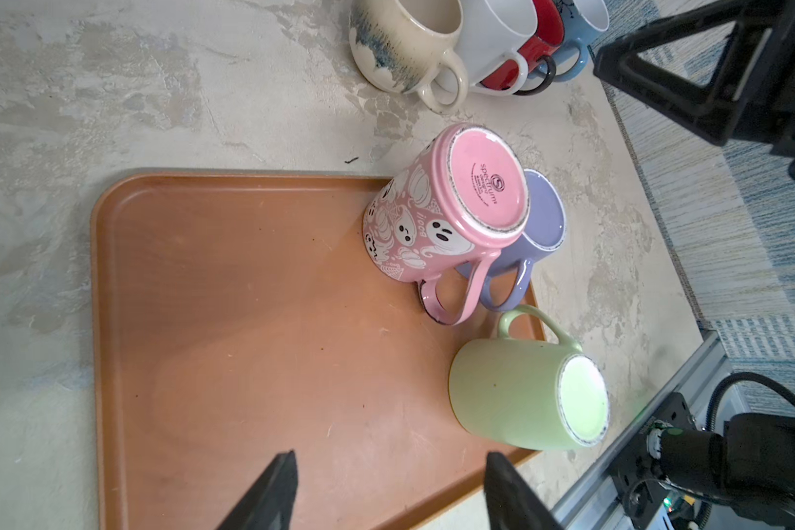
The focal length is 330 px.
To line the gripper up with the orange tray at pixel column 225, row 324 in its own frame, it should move 0.114 m left and 0.058 m down.
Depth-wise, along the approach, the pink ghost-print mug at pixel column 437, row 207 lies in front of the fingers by 0.134 m.
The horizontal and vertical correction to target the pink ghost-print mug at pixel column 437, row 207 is 0.032 m right and 0.019 m up.
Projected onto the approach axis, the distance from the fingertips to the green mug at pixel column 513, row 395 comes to 0.111 m.
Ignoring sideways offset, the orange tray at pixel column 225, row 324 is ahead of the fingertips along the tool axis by 0.125 m.
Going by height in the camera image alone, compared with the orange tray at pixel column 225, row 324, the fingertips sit lower.
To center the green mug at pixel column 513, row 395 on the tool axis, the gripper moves 0.093 m right and 0.111 m down.
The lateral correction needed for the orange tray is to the left.
